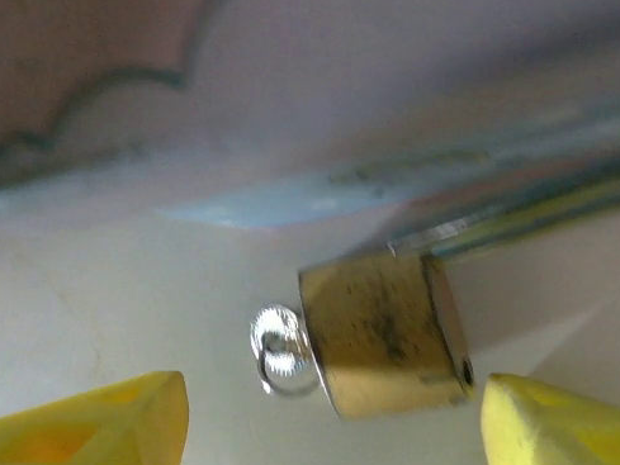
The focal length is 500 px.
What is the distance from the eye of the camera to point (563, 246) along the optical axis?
0.308 feet

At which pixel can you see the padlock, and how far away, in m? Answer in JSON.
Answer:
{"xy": [382, 333], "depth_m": 0.089}

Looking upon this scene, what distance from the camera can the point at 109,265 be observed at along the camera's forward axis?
0.402ft

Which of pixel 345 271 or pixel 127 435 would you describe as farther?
pixel 345 271

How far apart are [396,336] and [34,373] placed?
0.09 meters

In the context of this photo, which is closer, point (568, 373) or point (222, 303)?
point (568, 373)

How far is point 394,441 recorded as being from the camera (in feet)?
0.33

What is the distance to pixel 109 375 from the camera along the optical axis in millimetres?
121

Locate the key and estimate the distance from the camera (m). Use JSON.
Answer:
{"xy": [280, 350], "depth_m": 0.109}

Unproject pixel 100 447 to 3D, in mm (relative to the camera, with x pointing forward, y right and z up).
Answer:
(67, -27, -28)

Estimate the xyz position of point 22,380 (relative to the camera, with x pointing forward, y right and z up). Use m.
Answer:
(0.128, -0.072, -0.037)

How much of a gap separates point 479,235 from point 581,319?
0.02 metres

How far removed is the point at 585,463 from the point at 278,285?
0.07 meters

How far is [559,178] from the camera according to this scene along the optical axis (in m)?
0.09

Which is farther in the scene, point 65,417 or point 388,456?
point 388,456

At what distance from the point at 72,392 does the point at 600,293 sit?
120mm

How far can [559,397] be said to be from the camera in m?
0.08

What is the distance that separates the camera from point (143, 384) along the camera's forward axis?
0.09 meters

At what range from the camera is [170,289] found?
0.385 feet
